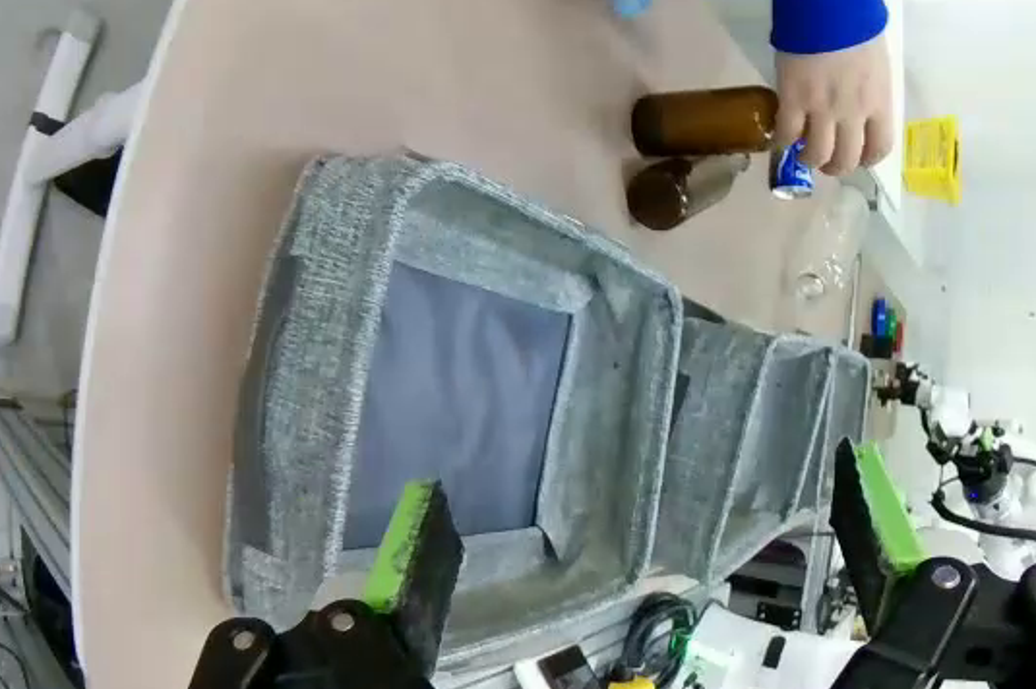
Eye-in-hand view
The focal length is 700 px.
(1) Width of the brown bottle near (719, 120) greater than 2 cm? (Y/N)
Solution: Y.
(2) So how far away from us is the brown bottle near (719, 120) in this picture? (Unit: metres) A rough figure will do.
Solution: Approximately 0.52 m.
